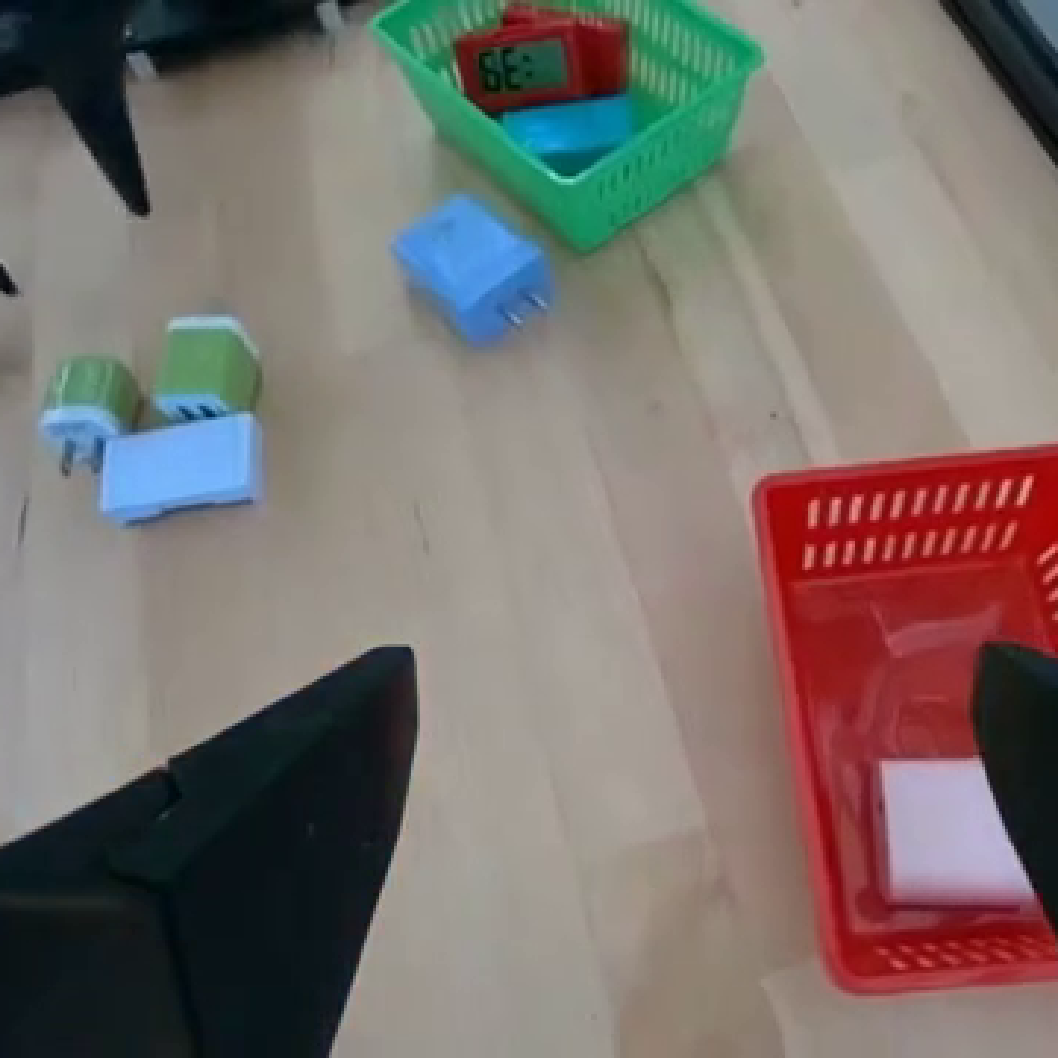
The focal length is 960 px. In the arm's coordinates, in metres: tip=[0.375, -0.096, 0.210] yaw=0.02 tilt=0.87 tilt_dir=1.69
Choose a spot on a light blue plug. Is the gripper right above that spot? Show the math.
Light blue plug: at (468, 265)
Going straight down, the gripper lands at: (728, 920)
Offset right in the picture ≈ -0.096 m
Offset up in the picture ≈ 0.254 m
Picture right, in the arm's axes = (cos(yaw), sin(yaw)) = (cos(0.02), sin(0.02)) = (1.000, 0.020)
Picture up, in the arm's axes = (-sin(yaw), cos(yaw)) = (-0.020, 1.000)
Move = offset right * picture right + offset up * picture up = -0.096 * (1.000, 0.020) + 0.254 * (-0.020, 1.000) = (-0.101, 0.252) m
Goal = tip + move = (0.375, -0.096) + (-0.101, 0.252) = (0.274, 0.156) m
Length of the move = sqrt((-0.101)^2 + 0.252^2) = 0.271 m
Lined up (within 0.02 m)? 0.271 >= 0.02, so no
